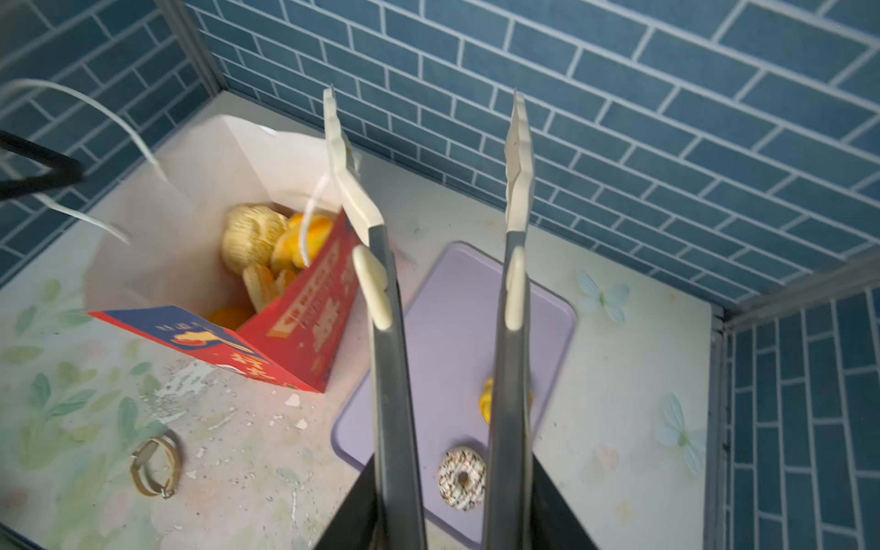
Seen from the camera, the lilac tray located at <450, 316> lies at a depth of 53.8 cm.
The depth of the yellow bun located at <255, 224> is 36.8 cm.
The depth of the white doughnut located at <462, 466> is 42.2 cm.
